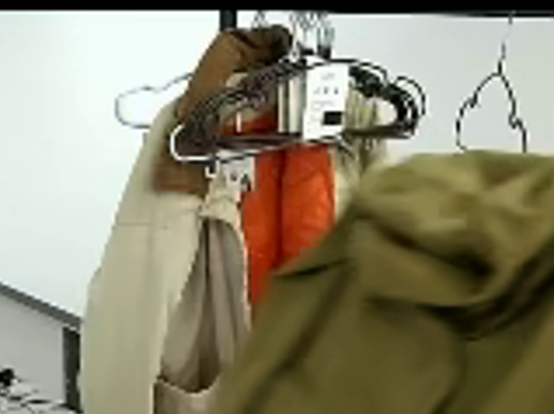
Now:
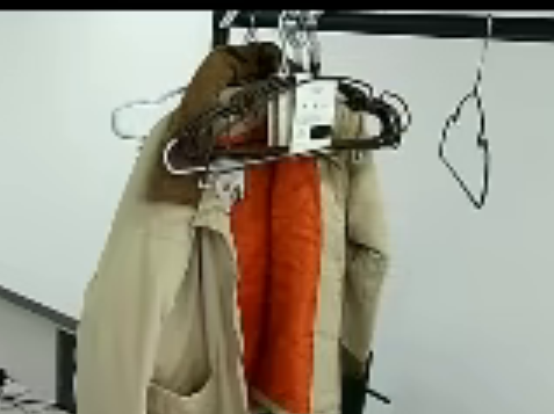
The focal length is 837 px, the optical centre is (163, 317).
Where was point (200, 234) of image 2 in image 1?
[207, 225]
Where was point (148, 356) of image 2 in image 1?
[154, 352]
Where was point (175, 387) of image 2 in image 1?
[183, 384]
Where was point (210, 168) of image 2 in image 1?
[218, 156]
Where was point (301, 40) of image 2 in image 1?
[311, 21]
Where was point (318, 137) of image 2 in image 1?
[331, 123]
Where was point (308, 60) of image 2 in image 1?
[319, 43]
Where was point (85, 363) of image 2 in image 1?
[88, 361]
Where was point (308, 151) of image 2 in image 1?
[320, 137]
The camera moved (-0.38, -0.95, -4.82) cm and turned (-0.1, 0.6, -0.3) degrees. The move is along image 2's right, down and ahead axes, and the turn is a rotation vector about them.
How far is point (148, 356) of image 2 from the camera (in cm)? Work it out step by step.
Match in image 1: (154, 352)
Lens distortion: small
With the camera's turn undone = (154, 352) rotated by (0.1, -0.6, 0.3) degrees = (145, 350)
Shift in y = 350 - 356 = -6 px, too small to triangulate
Estimated depth ~ 128.0 cm
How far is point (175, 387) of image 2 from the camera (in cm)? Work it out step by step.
Match in image 1: (183, 384)
Lens distortion: small
With the camera's turn undone = (183, 384) rotated by (0.1, -0.6, 0.3) degrees = (174, 383)
Shift in y = 383 - 387 = -4 px, too small to triangulate
Estimated depth ~ 137.2 cm
